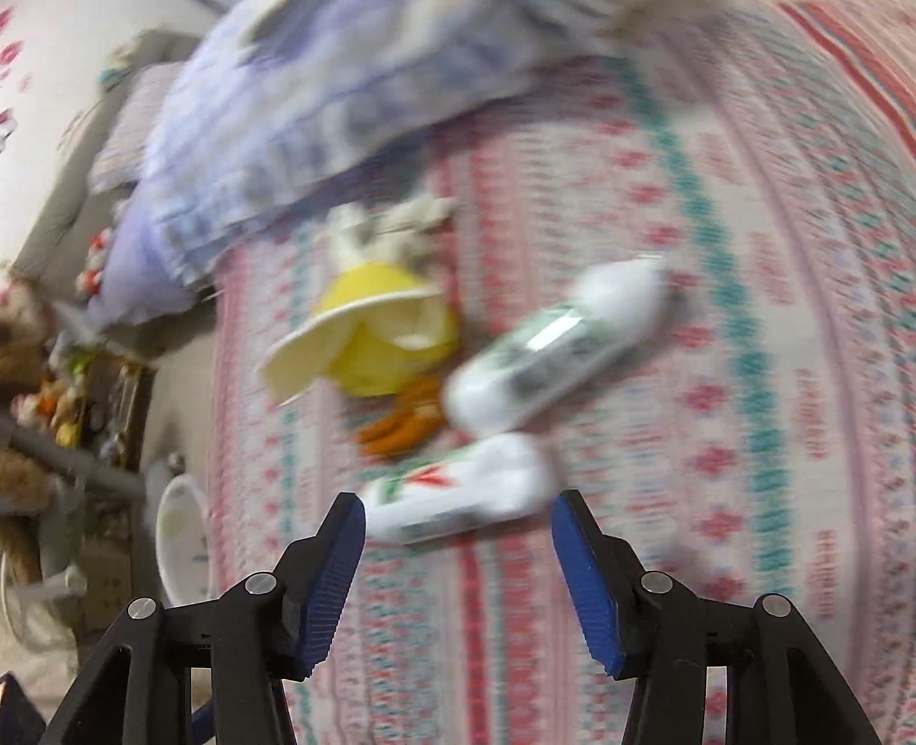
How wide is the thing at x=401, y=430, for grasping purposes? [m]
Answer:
Approx. 0.03 meters.
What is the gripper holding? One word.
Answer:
Nothing
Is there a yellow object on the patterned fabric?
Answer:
Yes, there is a yellow object on the patterned fabric.
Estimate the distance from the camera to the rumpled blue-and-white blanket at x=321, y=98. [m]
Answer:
Approx. 0.20 meters.
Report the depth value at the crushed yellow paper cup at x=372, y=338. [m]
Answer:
Approx. 0.18 meters.
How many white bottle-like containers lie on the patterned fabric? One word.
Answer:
Two
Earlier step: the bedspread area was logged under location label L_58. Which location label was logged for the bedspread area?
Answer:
Label L_58
